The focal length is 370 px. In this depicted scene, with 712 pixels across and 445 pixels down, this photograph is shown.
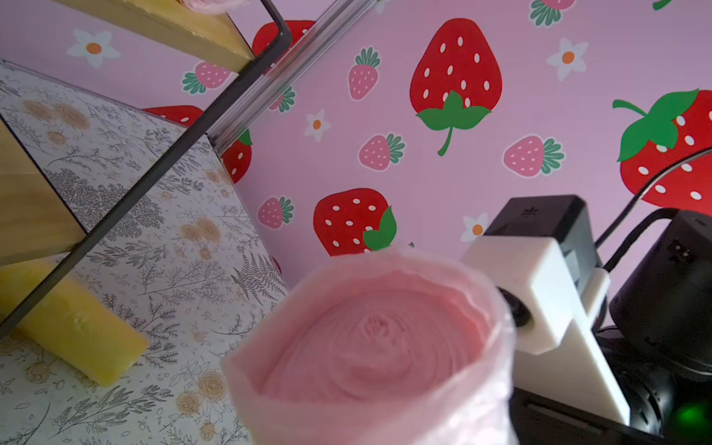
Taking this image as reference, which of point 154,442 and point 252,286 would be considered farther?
point 252,286

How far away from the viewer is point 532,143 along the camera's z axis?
594 millimetres

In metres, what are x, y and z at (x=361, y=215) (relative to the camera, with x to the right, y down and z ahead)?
(0.016, -0.010, 0.728)

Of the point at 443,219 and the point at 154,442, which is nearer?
the point at 154,442

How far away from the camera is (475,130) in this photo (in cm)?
63.7

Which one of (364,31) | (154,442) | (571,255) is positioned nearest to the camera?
(571,255)

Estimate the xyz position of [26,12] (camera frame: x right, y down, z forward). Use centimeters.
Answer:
(-38.6, -23.2, 53.0)

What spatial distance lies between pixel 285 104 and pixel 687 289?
772 mm

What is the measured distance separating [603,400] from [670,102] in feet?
1.965

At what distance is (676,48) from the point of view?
508 millimetres

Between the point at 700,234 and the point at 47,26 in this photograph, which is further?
the point at 47,26

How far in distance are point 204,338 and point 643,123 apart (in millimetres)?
714

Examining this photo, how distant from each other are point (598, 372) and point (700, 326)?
0.258 feet

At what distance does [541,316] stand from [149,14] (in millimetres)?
175

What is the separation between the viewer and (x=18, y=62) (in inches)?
22.24

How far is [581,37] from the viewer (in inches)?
22.38

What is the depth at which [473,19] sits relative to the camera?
64.7 centimetres

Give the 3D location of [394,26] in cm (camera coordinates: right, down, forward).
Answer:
(7.8, -33.7, 71.3)

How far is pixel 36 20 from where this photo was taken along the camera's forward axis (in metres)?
0.542

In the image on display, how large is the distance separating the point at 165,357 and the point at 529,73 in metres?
0.662

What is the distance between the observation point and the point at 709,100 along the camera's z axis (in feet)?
1.592

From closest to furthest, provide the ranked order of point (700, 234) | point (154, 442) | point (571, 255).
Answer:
point (571, 255)
point (700, 234)
point (154, 442)

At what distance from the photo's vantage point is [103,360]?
382 mm
